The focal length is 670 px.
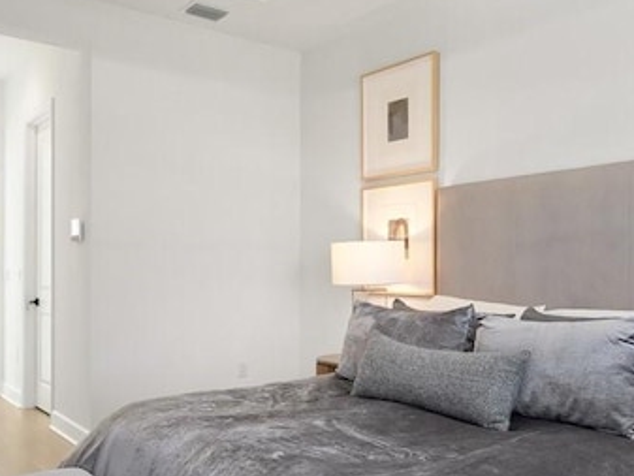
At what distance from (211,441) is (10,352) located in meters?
4.86

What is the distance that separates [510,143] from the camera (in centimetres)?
351

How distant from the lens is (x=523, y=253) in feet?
10.8

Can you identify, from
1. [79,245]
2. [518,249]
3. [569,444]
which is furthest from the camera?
[79,245]

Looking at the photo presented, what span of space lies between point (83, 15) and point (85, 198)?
3.72 feet

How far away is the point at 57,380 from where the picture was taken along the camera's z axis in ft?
16.9

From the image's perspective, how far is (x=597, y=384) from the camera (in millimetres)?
2107

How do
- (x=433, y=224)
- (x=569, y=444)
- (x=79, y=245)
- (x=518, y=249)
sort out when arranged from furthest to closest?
(x=79, y=245) > (x=433, y=224) > (x=518, y=249) > (x=569, y=444)

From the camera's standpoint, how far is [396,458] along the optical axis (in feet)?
6.14

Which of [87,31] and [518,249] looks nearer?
[518,249]

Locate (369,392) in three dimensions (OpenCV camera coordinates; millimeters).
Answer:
(219, 629, 2697)

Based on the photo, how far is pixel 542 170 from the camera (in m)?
3.32

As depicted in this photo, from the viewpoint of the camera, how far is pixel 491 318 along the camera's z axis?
9.17ft

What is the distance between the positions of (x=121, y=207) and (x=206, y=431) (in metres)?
2.67

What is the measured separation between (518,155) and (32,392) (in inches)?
176

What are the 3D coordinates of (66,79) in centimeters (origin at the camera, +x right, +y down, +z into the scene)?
(-169, -109, 503)

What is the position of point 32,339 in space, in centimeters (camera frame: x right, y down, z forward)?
(-226, 84, 584)

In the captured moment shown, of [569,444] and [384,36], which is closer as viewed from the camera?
[569,444]

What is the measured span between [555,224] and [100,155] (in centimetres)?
291

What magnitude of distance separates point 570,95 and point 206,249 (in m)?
2.76

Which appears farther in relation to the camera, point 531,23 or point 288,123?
point 288,123

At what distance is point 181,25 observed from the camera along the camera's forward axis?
488cm

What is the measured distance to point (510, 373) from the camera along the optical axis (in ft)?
7.37
